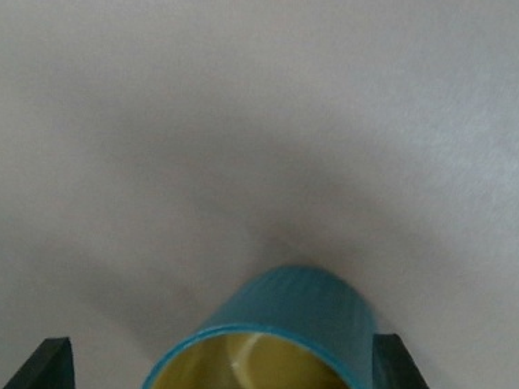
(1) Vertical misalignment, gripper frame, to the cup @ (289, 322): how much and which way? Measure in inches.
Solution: 0.3 up
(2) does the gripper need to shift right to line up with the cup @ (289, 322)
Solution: yep
